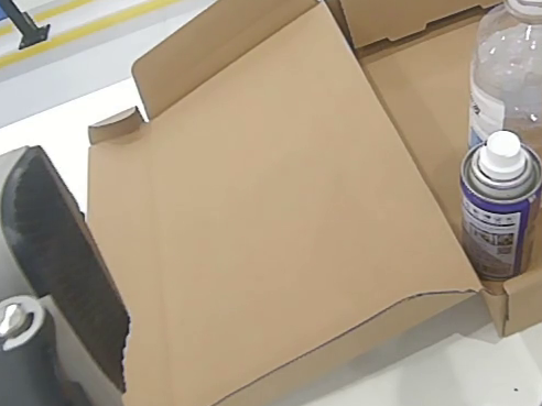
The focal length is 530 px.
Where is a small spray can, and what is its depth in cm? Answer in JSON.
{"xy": [502, 178], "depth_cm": 27.5}
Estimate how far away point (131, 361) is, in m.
0.361
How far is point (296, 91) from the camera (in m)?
0.427
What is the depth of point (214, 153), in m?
0.440
